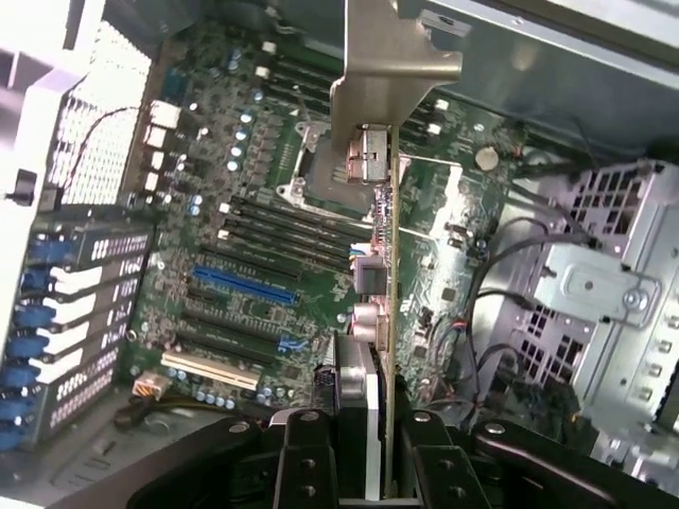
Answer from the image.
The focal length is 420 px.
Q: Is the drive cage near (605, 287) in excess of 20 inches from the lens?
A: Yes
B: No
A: B
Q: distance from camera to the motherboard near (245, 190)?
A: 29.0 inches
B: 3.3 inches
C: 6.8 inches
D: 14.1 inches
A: D
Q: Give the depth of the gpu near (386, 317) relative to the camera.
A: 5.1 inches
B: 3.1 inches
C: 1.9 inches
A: A
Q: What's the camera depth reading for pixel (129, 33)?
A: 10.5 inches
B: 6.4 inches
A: A
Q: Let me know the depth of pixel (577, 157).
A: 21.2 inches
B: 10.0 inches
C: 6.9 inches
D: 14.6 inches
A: D
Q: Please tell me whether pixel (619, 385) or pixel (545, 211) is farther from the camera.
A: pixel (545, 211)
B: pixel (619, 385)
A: A
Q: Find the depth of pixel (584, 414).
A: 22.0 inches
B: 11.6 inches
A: B
